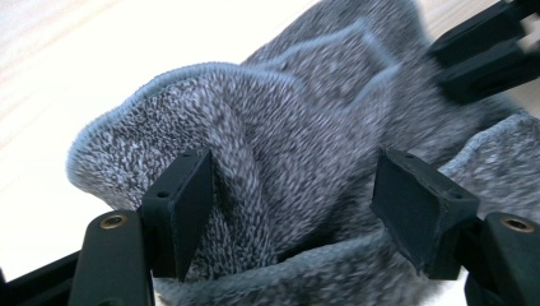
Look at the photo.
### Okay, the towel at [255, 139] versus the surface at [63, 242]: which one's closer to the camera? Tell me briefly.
The towel at [255, 139], I think.

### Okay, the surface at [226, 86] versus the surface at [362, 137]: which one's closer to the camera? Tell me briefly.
The surface at [226, 86], I think.

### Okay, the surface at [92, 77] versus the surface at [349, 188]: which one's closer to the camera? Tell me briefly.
The surface at [349, 188], I think.

